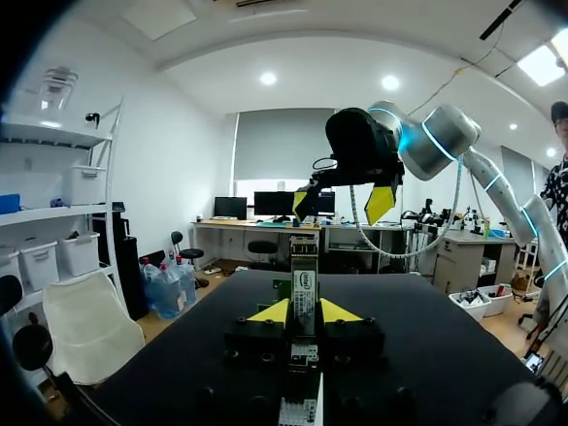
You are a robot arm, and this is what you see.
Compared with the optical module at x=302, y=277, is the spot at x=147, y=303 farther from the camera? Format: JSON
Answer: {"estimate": true}
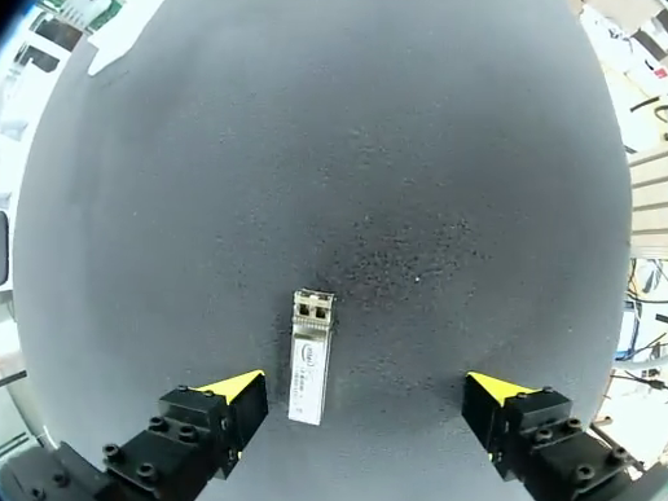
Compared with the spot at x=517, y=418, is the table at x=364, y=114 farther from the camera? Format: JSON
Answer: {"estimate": true}
